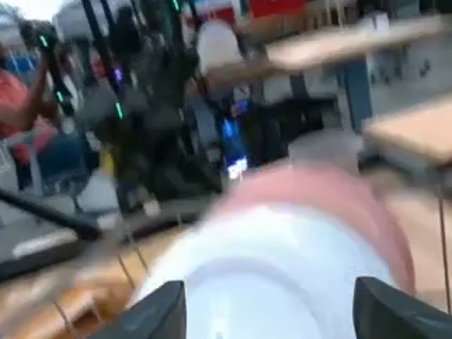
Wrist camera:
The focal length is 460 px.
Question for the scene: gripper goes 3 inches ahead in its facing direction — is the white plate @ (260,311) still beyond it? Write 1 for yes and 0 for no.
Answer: 1
